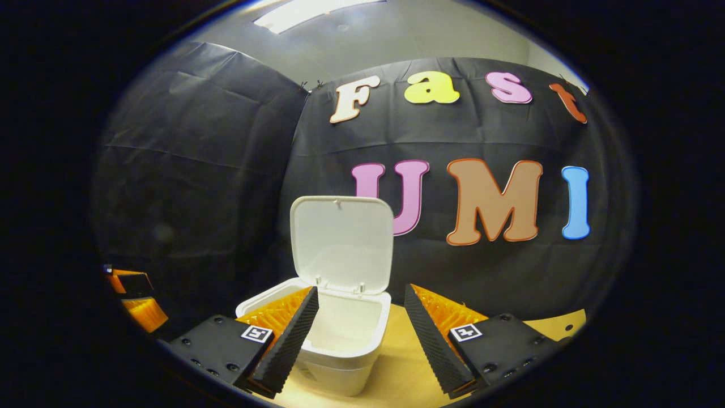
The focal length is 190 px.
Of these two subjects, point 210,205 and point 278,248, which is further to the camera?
point 278,248

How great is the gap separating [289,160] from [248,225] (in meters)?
0.491

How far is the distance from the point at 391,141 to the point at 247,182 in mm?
721

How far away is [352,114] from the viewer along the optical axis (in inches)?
31.86

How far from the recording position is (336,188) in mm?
843

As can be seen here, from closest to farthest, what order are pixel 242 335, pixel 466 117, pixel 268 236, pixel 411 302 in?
1. pixel 242 335
2. pixel 411 302
3. pixel 466 117
4. pixel 268 236

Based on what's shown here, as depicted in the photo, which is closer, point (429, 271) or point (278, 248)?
point (429, 271)

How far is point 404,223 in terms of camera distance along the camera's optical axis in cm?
69.8

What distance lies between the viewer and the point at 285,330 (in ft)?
0.271

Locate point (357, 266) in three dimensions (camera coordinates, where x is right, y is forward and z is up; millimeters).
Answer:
(3, 341, -93)

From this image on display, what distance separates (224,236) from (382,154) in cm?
86.6

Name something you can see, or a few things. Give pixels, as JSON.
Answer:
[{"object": "bin", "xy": [340, 354]}]

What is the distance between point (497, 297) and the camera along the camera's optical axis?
474 millimetres

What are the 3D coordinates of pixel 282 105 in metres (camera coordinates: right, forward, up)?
(-0.472, 0.910, 0.850)

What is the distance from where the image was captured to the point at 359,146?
2.580 feet

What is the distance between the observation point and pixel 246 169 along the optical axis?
787mm

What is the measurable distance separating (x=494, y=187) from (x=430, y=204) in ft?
0.815

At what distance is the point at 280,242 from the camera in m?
0.979
